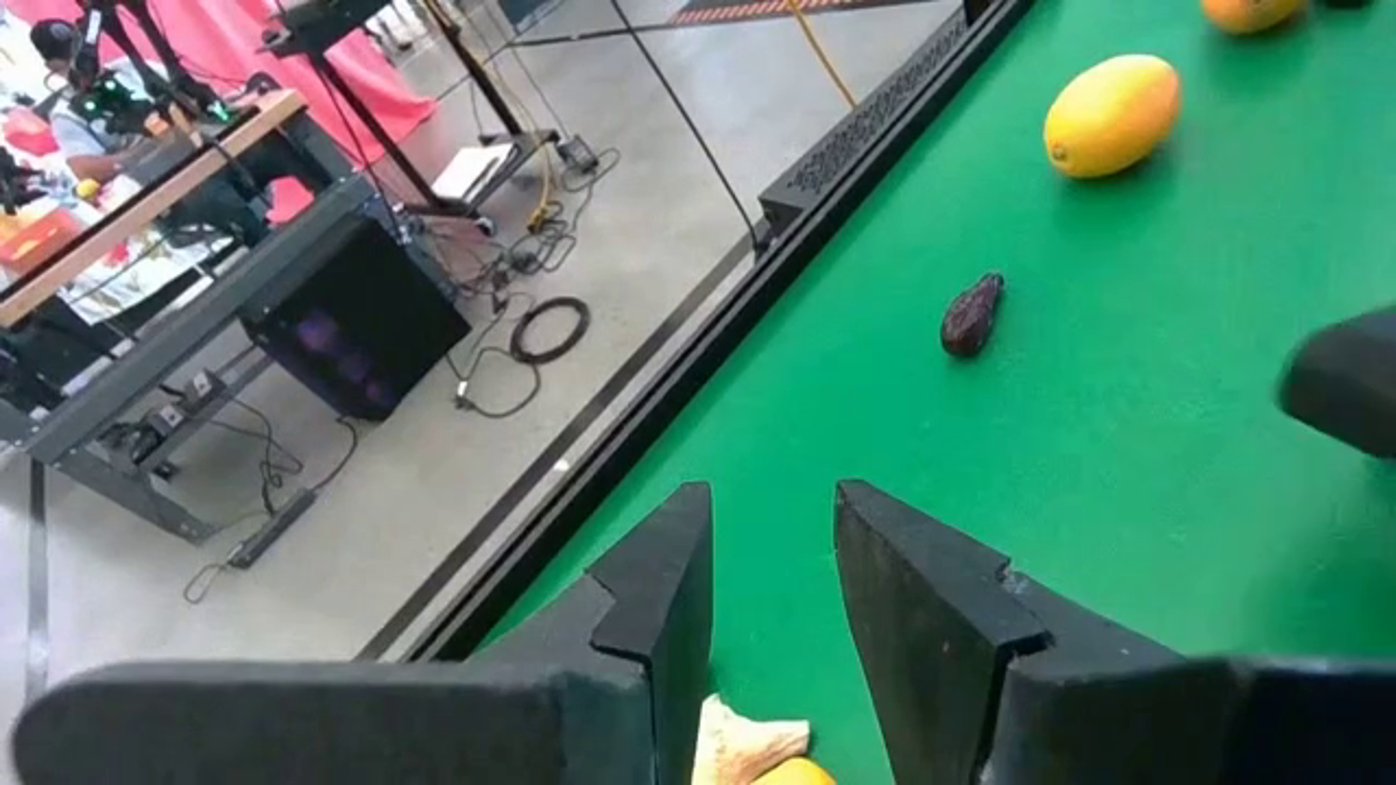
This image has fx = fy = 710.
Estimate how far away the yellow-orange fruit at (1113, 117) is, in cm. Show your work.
Actual size ≈ 5.6 cm
Opposite edges: (1090, 70), (1136, 162)
Apparent size = √((1136 − 1090)² + (162 − 70)²) = 103 px
Depth = focal length × actual size / apparent size = 710 × 5.6 / 103 = 38.6 cm
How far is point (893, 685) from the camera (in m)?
0.083
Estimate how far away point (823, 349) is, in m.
0.415
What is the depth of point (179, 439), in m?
2.387
